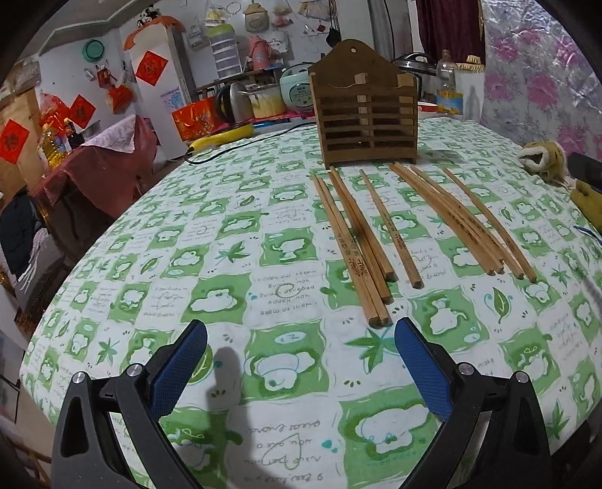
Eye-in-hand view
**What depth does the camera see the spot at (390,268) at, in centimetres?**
about 14.2 cm

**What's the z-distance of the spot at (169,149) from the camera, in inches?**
about 84.6 in

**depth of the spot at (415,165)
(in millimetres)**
about 290 mm

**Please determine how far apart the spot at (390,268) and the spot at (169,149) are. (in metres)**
about 2.845 m

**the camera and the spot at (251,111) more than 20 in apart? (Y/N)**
Y

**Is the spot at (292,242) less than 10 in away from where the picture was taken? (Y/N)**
Y

